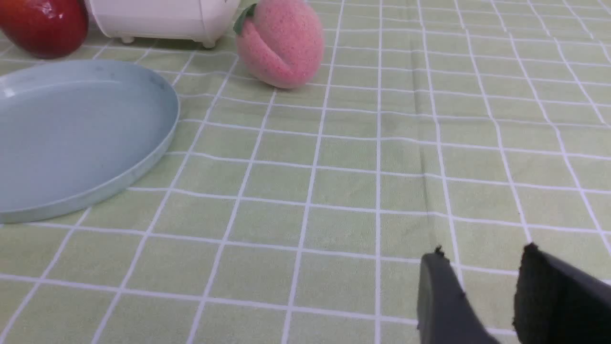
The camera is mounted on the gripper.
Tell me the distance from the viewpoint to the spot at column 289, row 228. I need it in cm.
27.6 centimetres

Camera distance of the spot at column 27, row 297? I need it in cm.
23.8 centimetres

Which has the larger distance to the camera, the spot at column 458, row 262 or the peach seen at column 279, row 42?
the peach seen at column 279, row 42

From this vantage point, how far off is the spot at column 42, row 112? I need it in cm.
36.1 centimetres

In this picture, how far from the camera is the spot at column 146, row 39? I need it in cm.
46.6 centimetres

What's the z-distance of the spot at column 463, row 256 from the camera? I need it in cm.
26.3 centimetres

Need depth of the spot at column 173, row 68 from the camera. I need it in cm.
42.2 centimetres

